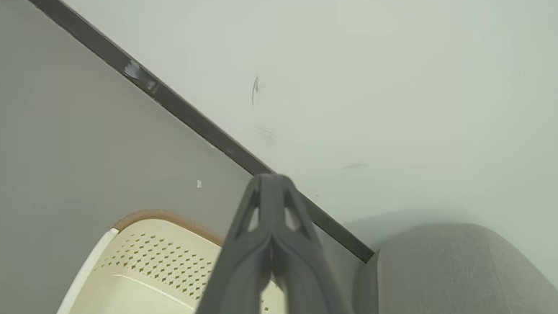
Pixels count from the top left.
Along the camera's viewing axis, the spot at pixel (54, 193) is 49.5 centimetres out.
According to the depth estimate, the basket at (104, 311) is 45.9 centimetres from the camera.
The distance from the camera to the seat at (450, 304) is 58.2 centimetres.
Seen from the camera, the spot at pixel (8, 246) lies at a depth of 42.7 centimetres.
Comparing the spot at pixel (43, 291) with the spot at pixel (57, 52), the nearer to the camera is the spot at pixel (43, 291).
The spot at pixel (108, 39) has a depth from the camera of 65.1 centimetres.
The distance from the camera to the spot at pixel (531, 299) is 55.8 centimetres.
